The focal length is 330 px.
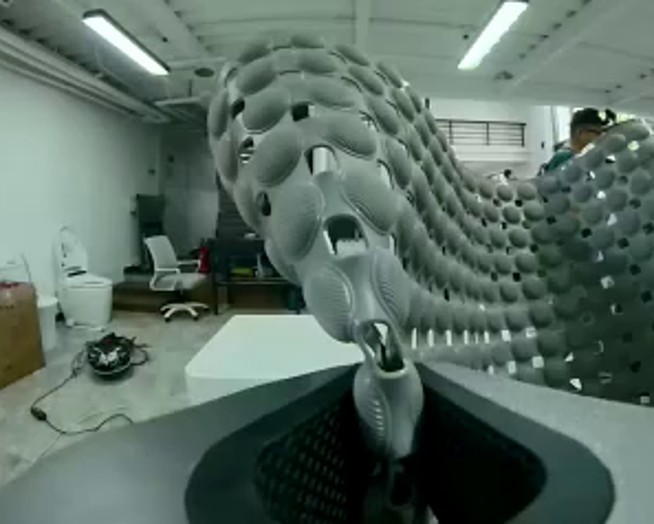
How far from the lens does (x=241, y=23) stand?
2553 mm

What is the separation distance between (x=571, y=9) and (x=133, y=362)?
15.381ft

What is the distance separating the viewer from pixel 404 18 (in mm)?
2394

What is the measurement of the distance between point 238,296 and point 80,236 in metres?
2.033

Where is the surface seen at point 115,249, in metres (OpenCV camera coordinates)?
(-2.859, -0.089, 4.282)

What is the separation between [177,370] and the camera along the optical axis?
249.4cm

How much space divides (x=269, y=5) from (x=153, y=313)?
3474 millimetres

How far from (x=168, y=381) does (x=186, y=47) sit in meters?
2.920

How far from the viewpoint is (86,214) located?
3713mm

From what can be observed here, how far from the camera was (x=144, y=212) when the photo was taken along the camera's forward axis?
469.1 centimetres

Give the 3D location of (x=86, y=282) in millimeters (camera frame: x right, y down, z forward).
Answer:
(-2541, 287, 3287)

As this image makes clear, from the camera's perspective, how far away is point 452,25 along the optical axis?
2.398 m

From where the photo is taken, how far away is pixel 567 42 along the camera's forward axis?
2.080 m

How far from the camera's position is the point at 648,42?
1.949 m

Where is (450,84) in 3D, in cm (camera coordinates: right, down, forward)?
(153.3, -226.3, 364.6)

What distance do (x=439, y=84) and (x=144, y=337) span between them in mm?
4371

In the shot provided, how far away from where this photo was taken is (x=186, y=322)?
140.36 inches

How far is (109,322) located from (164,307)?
626 millimetres
